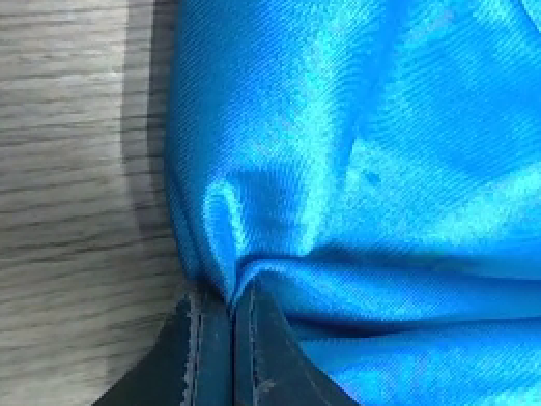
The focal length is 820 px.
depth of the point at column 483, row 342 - 178 millimetres
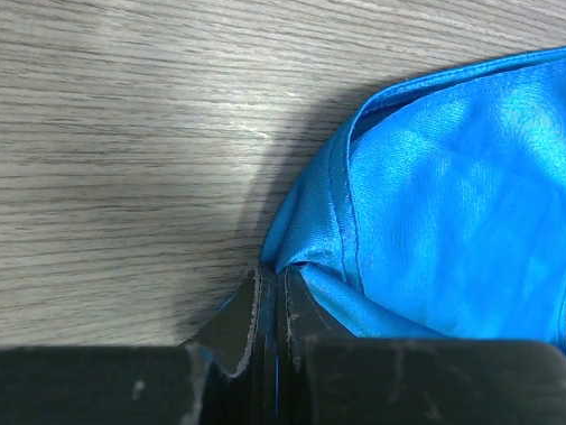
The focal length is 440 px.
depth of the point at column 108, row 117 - 113 millimetres
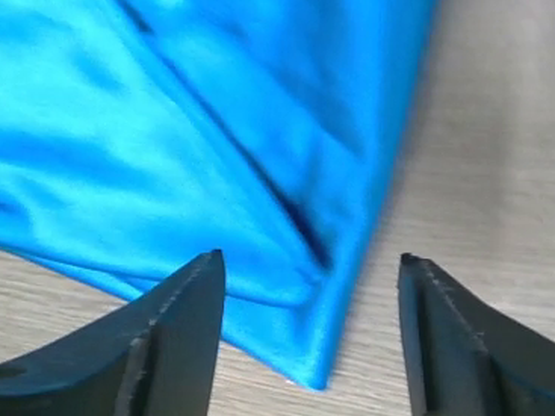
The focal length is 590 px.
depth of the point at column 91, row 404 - 71 millimetres
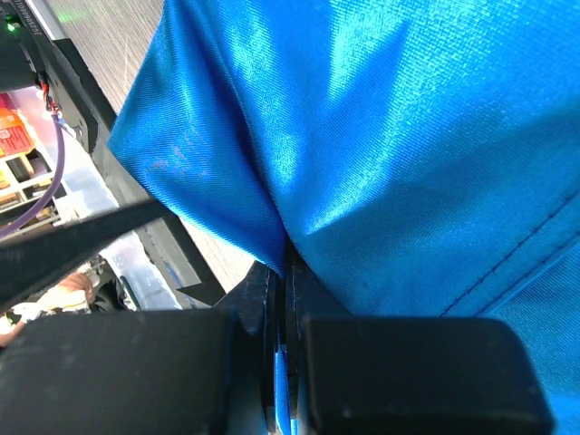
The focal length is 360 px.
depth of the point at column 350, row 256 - 105 millimetres
